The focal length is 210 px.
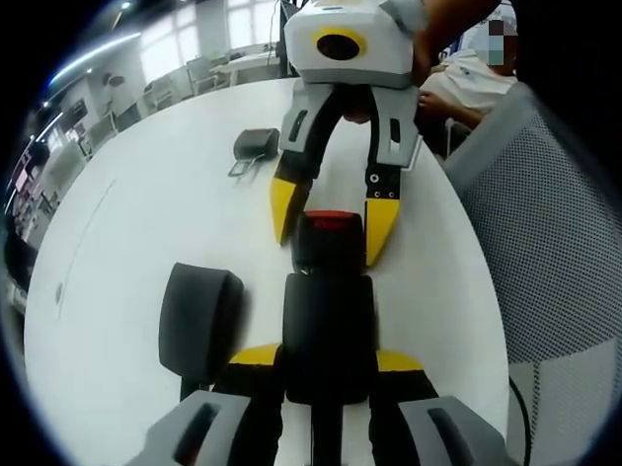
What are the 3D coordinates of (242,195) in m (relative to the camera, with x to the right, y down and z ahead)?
(-0.067, -0.037, 0.196)

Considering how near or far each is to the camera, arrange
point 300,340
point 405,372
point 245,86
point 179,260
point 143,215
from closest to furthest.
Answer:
1. point 405,372
2. point 300,340
3. point 179,260
4. point 143,215
5. point 245,86

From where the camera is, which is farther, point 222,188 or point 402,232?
point 222,188

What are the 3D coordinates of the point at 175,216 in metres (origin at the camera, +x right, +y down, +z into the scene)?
(-0.142, -0.020, 0.186)

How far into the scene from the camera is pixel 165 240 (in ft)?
0.553

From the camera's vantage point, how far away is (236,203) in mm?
190

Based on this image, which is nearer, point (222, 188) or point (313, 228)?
point (313, 228)

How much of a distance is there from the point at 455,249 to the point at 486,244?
7.2 cm

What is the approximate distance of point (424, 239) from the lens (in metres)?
0.161

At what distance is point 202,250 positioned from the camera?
16.0cm

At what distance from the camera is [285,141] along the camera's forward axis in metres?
0.148

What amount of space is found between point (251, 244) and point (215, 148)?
0.608 feet

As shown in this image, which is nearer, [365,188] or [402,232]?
[402,232]

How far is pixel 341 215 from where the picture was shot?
0.144 m

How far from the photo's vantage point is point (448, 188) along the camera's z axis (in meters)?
0.203

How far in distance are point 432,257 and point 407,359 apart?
0.330 ft

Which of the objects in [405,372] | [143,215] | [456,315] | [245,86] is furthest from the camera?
[245,86]

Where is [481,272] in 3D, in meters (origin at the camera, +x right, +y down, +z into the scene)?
(0.152, 0.032, 0.139)

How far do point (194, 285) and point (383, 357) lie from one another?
0.114 meters

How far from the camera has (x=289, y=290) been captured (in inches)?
4.46

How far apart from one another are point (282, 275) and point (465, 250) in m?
0.163

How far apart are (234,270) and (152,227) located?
124 mm

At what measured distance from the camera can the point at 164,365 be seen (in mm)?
88
